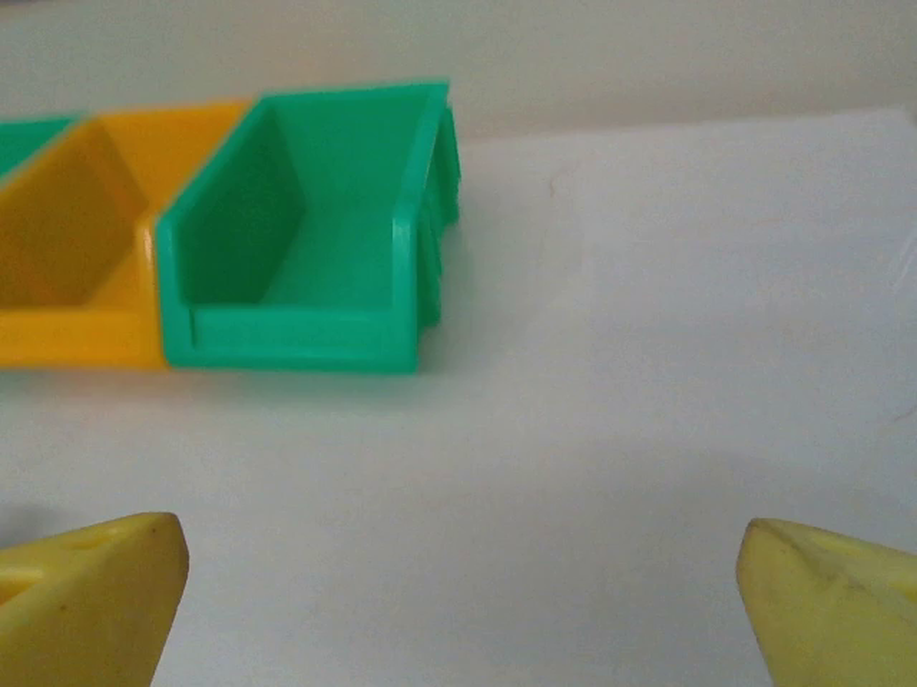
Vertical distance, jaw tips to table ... 115 mm
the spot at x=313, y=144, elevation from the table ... 50 mm
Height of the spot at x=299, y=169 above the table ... 34 mm
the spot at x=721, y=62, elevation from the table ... 38 mm
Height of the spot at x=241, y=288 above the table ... 25 mm
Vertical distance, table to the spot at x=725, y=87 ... 20 mm
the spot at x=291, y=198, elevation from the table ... 23 mm
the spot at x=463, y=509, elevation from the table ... 0 mm
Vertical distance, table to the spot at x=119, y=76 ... 70 mm
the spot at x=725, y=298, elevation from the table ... 0 mm
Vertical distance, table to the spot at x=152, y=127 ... 71 mm
